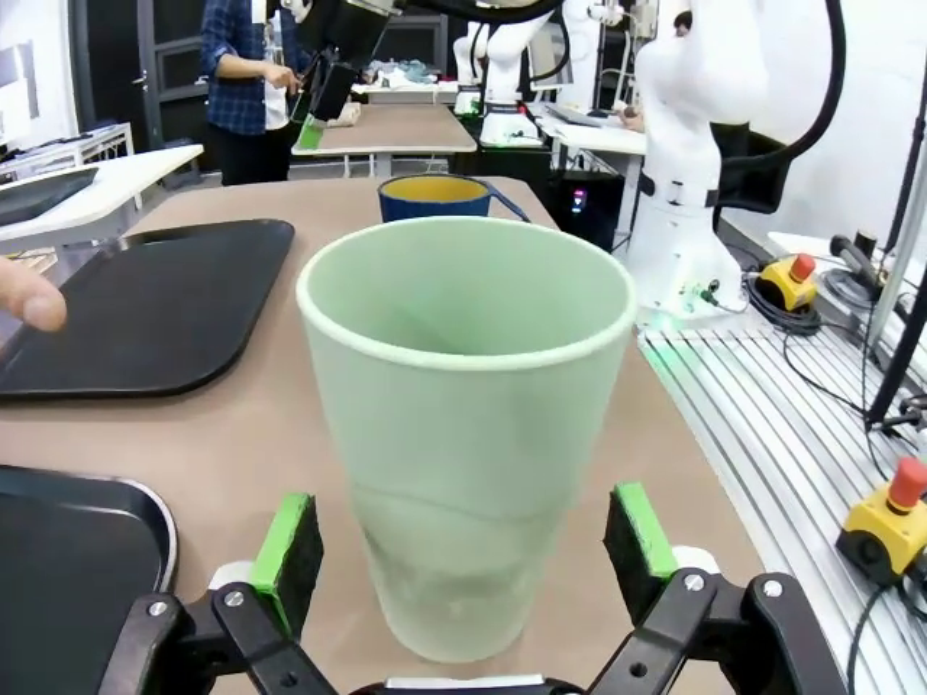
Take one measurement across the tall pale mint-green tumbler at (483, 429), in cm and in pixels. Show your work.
Real size ≈ 6.7 cm
Endpoints: (343, 462), (608, 400)
Apparent size = sqrt((608 - 343)^2 + (462 - 400)^2) = 272 px
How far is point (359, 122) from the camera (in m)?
1.949
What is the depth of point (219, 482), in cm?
26.8
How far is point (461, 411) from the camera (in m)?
0.101
